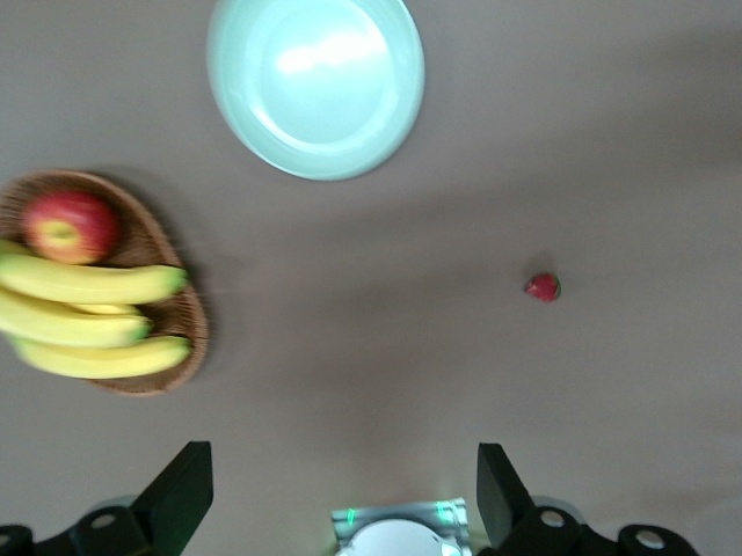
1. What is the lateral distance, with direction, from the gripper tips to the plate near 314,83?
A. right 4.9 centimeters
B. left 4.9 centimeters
B
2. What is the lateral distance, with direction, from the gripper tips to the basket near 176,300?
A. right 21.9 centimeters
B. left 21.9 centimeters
B
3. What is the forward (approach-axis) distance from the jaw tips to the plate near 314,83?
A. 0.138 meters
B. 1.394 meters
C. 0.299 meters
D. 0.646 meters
C
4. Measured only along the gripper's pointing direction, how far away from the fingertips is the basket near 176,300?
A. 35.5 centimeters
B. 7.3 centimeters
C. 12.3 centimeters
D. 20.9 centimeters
A
